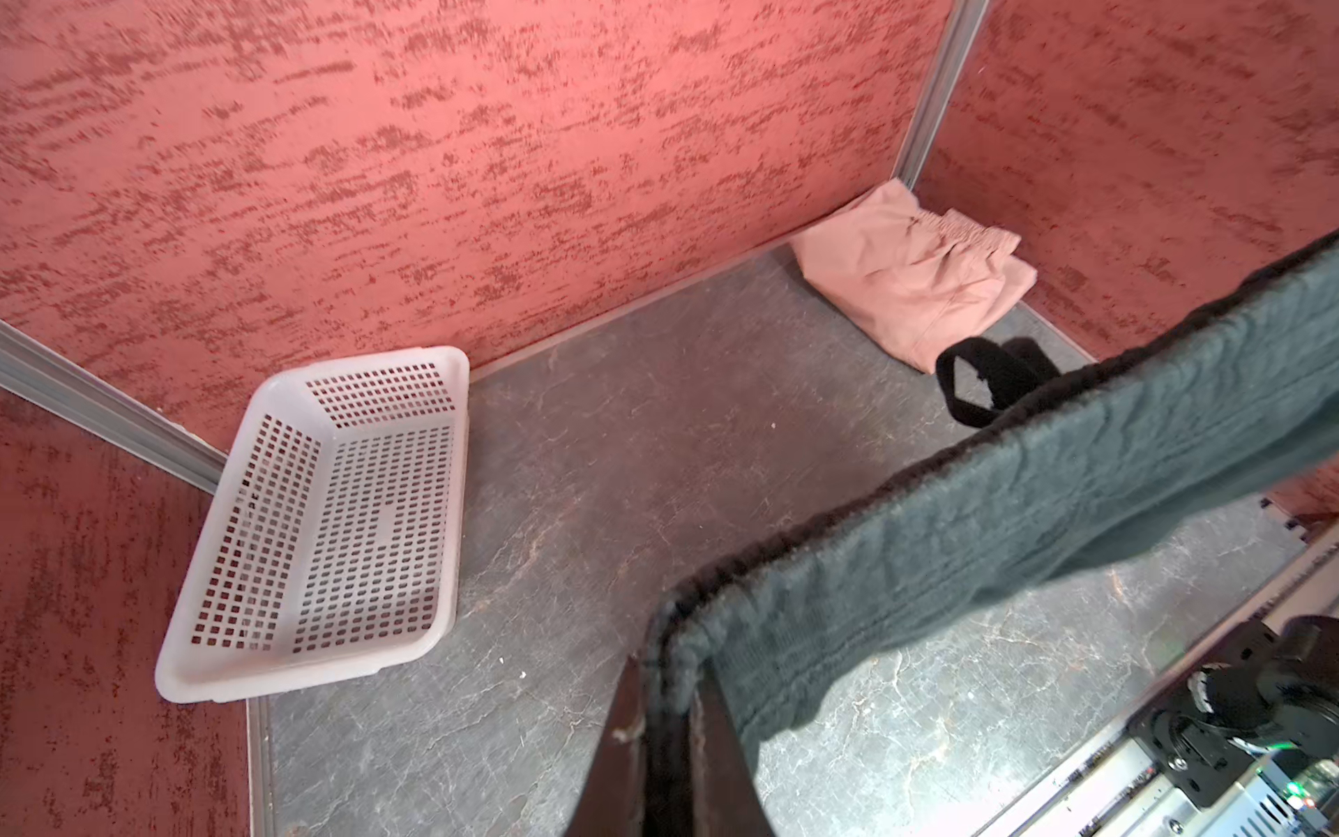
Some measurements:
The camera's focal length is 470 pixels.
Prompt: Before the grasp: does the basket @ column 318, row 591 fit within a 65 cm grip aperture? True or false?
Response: True

